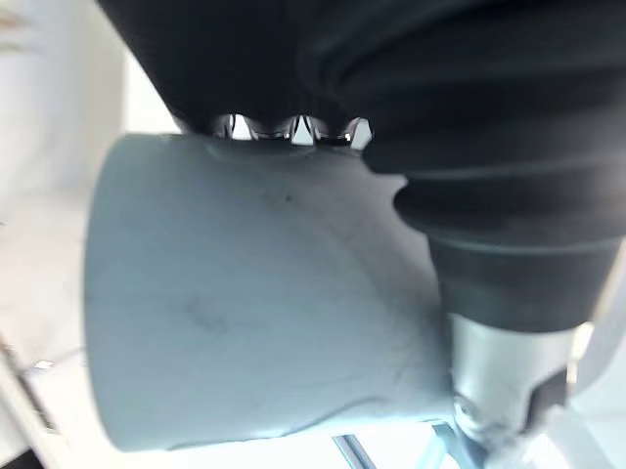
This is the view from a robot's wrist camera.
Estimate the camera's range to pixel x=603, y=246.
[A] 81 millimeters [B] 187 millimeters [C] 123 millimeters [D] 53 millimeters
D
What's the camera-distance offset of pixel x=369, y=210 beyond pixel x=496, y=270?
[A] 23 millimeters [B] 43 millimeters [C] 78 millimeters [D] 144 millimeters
A
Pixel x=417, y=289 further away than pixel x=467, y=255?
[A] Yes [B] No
A
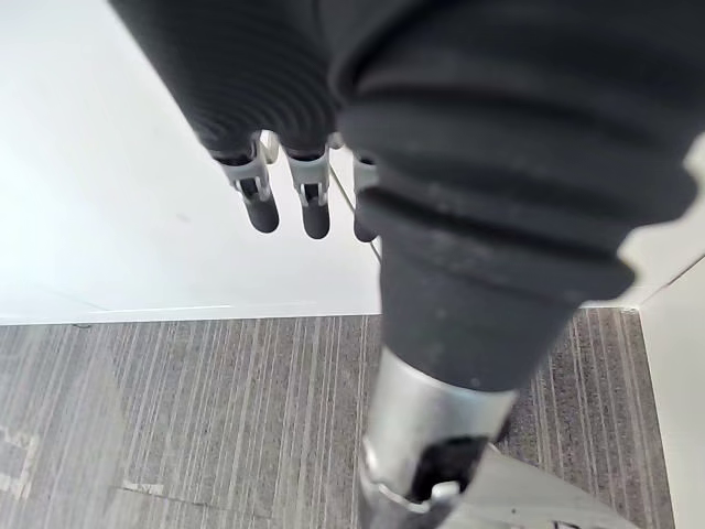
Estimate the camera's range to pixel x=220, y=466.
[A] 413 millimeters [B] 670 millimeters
B
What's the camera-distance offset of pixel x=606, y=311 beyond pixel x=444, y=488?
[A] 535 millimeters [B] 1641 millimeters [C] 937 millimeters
A
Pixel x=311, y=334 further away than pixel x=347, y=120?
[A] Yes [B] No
A
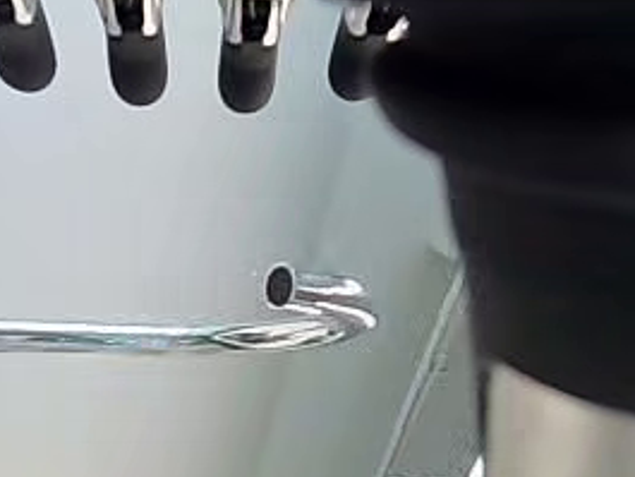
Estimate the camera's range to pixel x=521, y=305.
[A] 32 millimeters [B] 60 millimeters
B
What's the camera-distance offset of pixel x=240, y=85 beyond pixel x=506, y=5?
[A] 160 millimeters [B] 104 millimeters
A
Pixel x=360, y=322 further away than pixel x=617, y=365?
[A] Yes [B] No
A
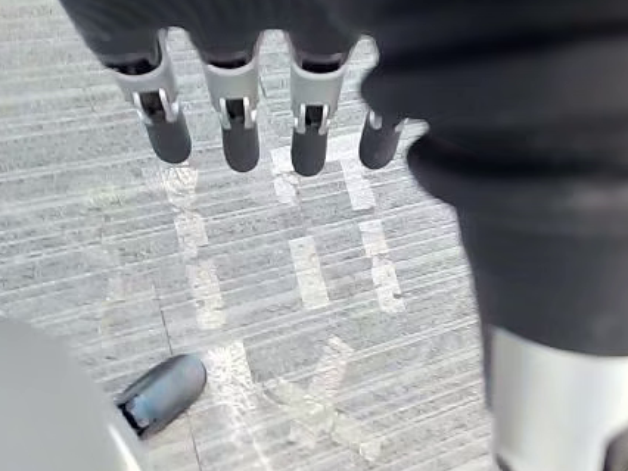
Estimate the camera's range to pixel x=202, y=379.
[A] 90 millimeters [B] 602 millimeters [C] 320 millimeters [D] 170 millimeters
B
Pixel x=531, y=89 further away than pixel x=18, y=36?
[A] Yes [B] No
B
